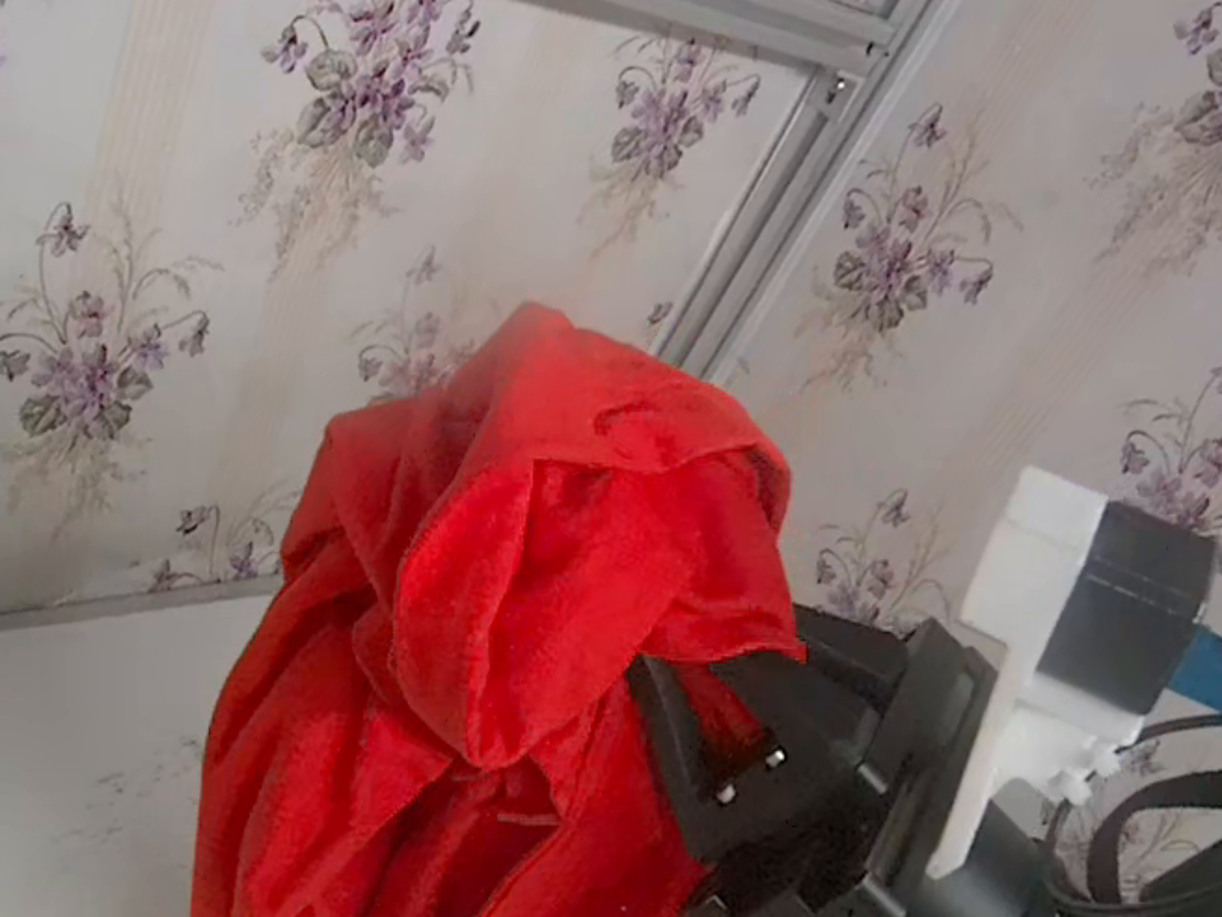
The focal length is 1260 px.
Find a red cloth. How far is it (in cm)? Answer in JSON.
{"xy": [539, 520], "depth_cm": 29.2}
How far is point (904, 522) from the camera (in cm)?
83.7
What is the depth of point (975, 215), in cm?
77.9
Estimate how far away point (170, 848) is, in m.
0.611
